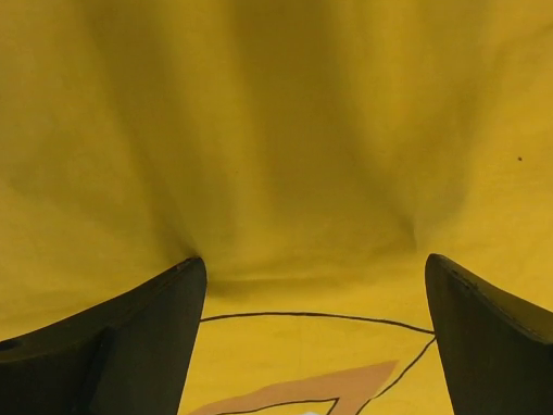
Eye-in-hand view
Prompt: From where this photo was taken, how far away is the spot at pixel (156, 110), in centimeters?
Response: Approx. 11 cm

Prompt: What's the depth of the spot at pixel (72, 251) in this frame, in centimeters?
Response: Approx. 14 cm

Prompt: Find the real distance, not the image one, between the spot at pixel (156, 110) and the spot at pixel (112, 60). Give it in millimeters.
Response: Approx. 15 mm

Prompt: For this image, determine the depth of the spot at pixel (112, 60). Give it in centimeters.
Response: Approx. 10 cm

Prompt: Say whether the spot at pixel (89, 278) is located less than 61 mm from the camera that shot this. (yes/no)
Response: No

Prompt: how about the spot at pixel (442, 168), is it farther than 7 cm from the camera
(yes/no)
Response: Yes

